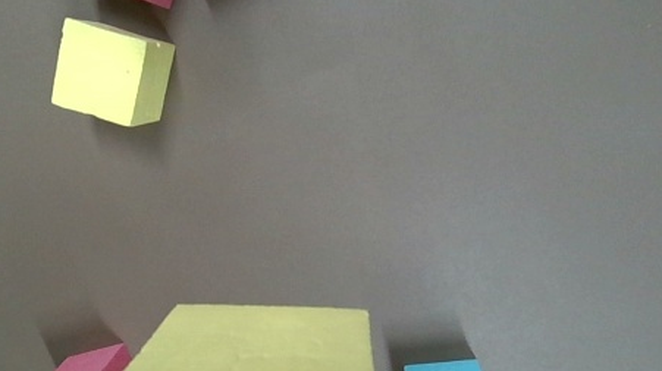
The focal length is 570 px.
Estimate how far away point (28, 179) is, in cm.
47.7
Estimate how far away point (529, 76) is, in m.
0.41
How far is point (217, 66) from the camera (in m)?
0.43
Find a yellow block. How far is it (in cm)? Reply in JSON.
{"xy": [113, 71], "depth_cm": 38.0}
